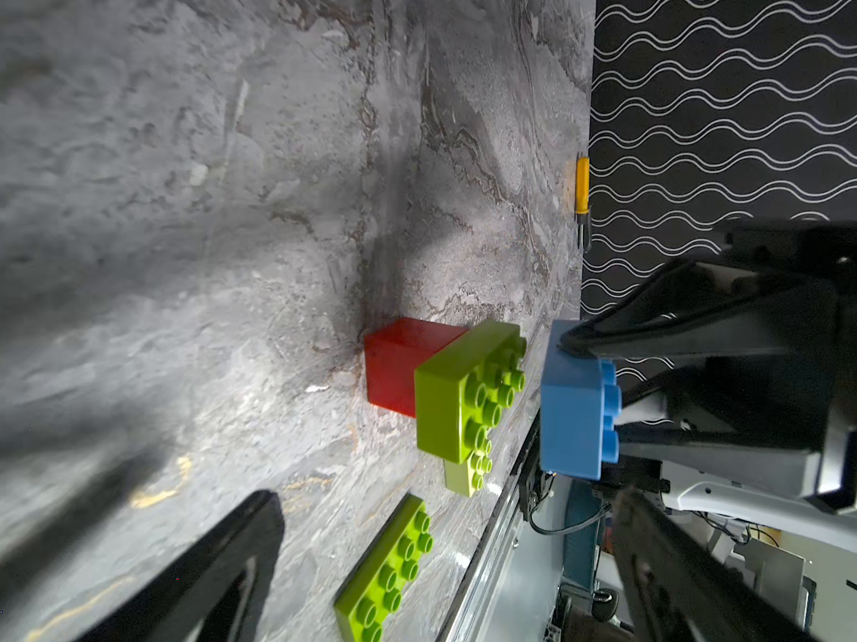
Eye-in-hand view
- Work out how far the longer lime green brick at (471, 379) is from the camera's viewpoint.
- 5.1 inches
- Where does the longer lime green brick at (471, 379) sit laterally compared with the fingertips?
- 0.3 inches right
